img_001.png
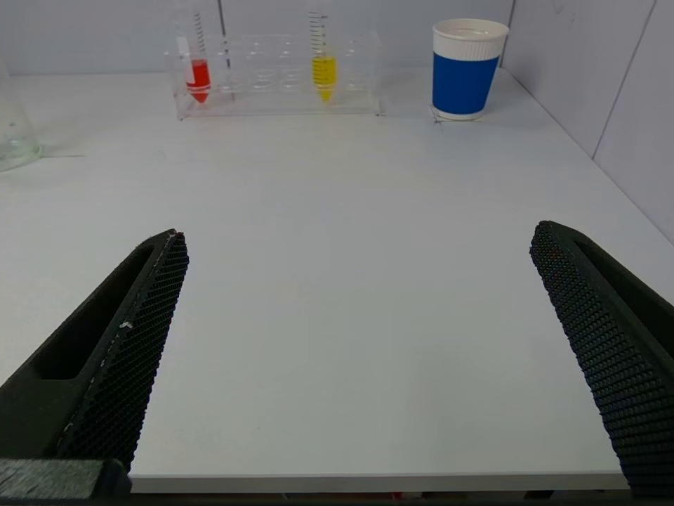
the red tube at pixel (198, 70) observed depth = 0.51 m
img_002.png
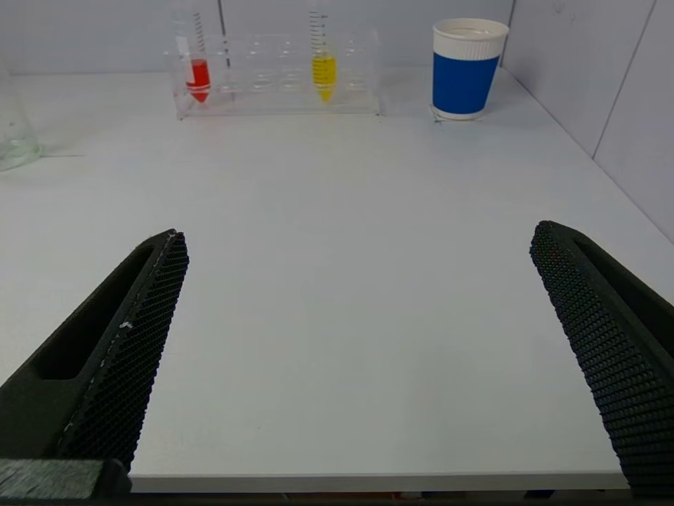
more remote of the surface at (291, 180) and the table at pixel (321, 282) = The surface at (291, 180)
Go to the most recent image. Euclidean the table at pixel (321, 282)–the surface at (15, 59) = 0.65 m
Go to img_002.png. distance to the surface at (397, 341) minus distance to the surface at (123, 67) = -0.39 m
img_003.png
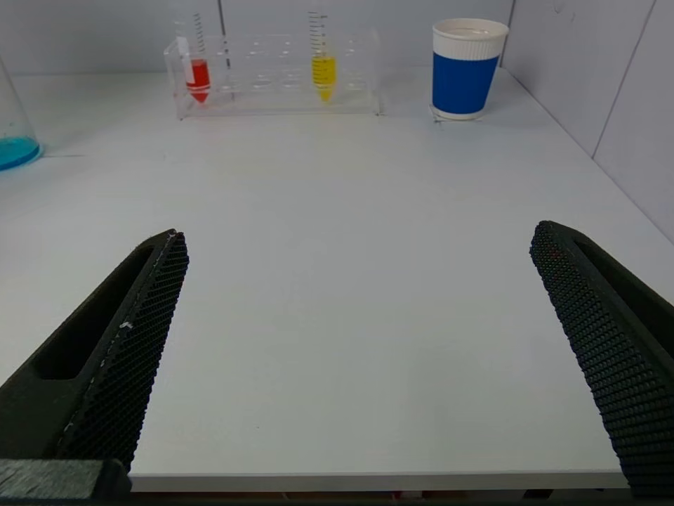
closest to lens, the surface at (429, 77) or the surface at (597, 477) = The surface at (597, 477)
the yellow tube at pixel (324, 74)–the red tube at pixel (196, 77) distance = 0.15 m
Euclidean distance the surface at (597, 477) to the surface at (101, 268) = 0.33 m
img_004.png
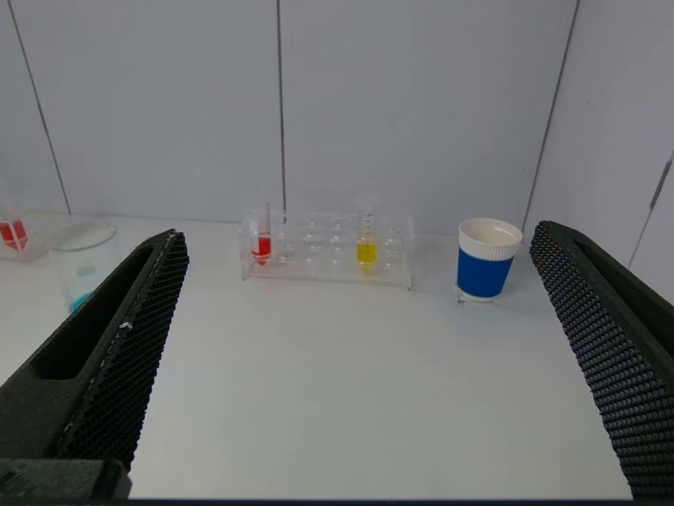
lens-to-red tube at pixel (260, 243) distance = 0.62 m
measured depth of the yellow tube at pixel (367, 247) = 0.61 m
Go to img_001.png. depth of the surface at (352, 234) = 0.36 m
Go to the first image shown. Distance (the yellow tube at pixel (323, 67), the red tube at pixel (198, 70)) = 0.14 m
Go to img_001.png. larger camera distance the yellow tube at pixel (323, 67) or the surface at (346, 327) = The yellow tube at pixel (323, 67)
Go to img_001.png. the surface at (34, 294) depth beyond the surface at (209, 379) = 0.05 m
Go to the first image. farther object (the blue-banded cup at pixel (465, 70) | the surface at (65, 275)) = The blue-banded cup at pixel (465, 70)
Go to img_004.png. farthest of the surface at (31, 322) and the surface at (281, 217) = The surface at (281, 217)
